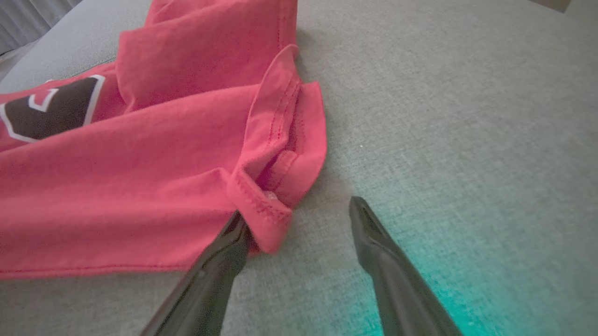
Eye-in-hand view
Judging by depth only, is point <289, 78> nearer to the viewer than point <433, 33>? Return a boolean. True
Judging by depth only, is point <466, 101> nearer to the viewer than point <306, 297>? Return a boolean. False
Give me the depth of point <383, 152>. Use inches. Around 4.5 inches.
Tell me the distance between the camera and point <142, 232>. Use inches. Around 3.8 inches.
